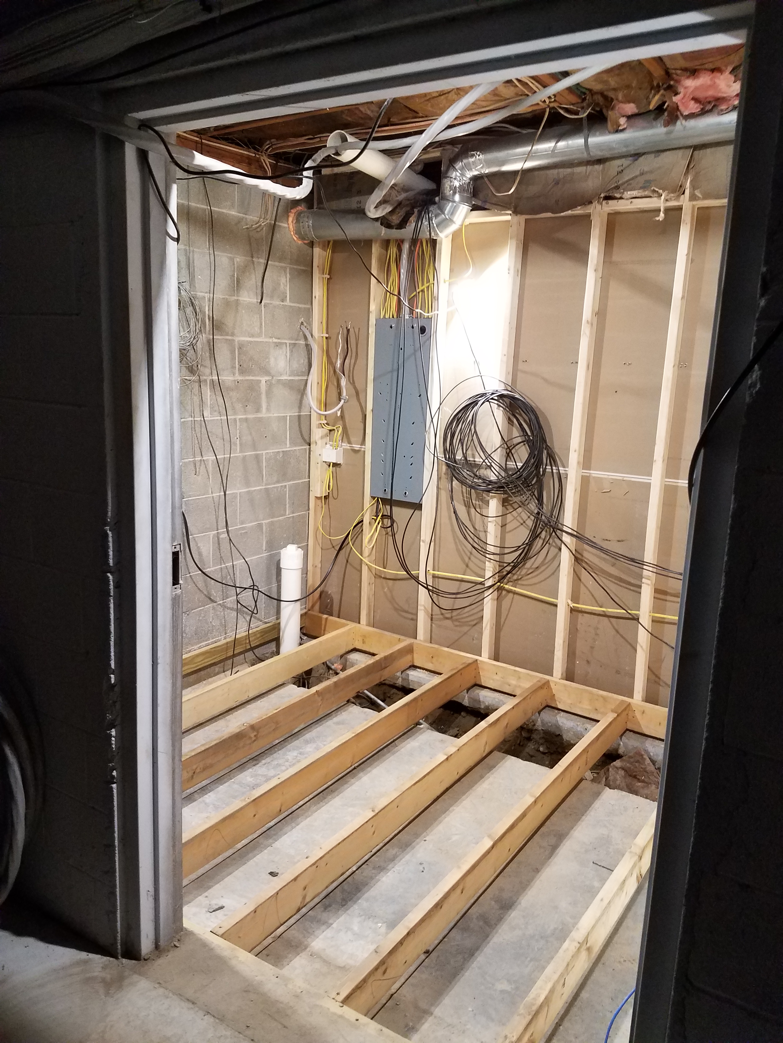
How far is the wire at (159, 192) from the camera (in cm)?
170.8
